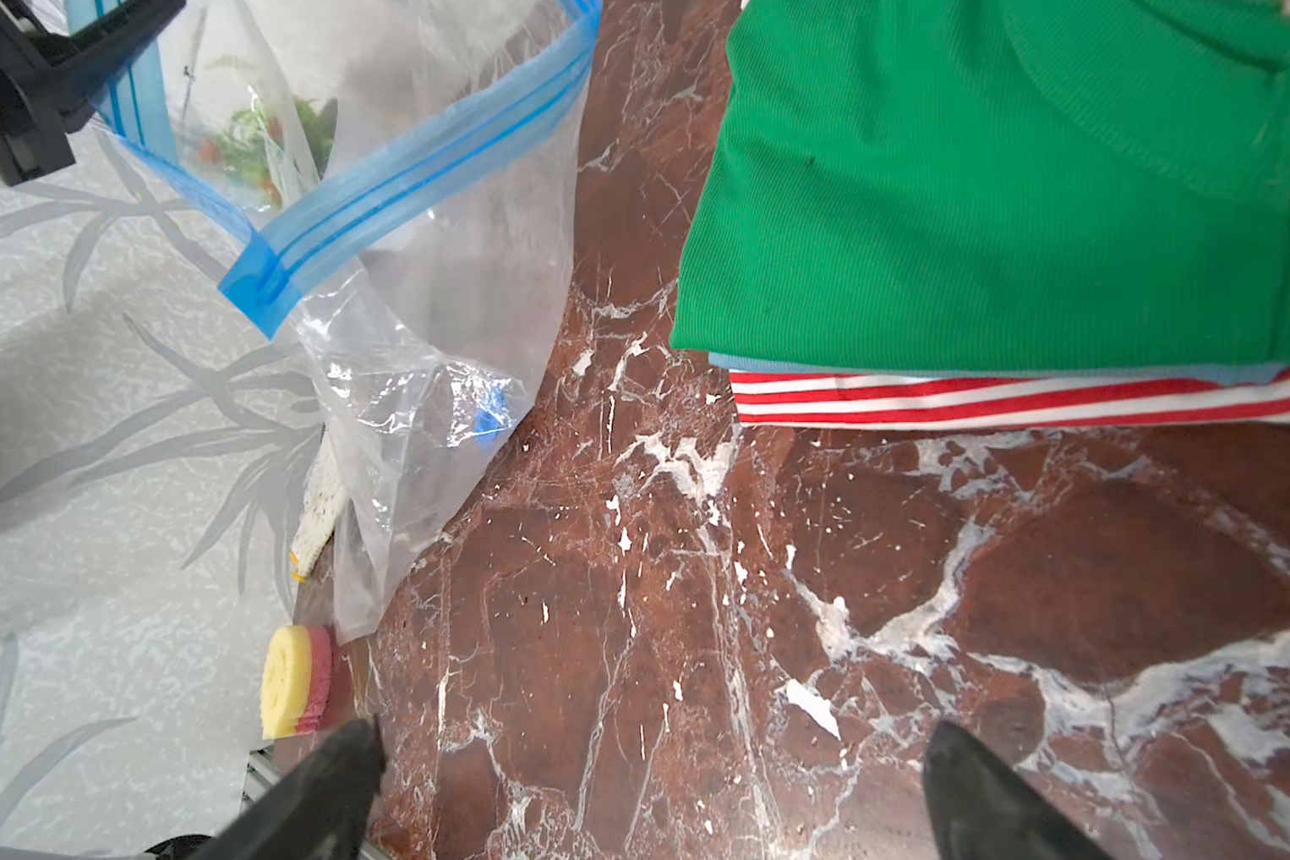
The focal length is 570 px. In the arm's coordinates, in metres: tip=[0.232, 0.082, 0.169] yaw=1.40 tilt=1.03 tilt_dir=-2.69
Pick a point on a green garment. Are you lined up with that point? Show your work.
Green garment: at (1037, 159)
Going straight down, the gripper lands at: (959, 674)
Error right in the picture ≈ 0.059 m
Error up in the picture ≈ 0.138 m
Picture right, in the arm's axes = (cos(yaw), sin(yaw)) = (cos(1.40), sin(1.40)) = (0.170, 0.985)
Picture up, in the arm's axes = (-sin(yaw), cos(yaw)) = (-0.985, 0.170)
Move = error right · picture right + error up · picture up = 0.059 · (0.170, 0.985) + 0.138 · (-0.985, 0.170) = (-0.126, 0.082) m
Target = tip + move = (0.232, 0.082) + (-0.126, 0.082) = (0.106, 0.164) m
Distance to move = √((-0.126)² + 0.082²) = 0.150 m
Lined up (within 0.02 m)? 0.150 ≥ 0.02, so no
